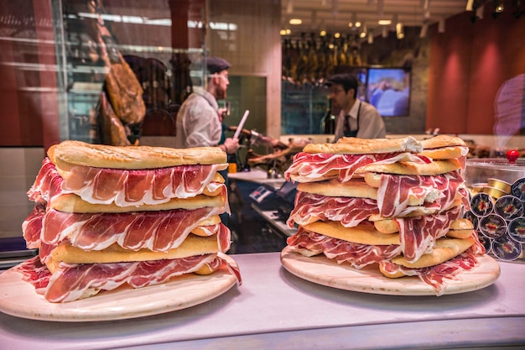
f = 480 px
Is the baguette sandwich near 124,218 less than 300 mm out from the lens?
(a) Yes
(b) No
(b)
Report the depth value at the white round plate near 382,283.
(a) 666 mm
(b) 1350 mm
(a)
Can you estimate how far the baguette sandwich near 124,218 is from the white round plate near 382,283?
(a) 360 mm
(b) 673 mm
(a)
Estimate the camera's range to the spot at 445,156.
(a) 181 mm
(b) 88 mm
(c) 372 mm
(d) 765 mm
(d)
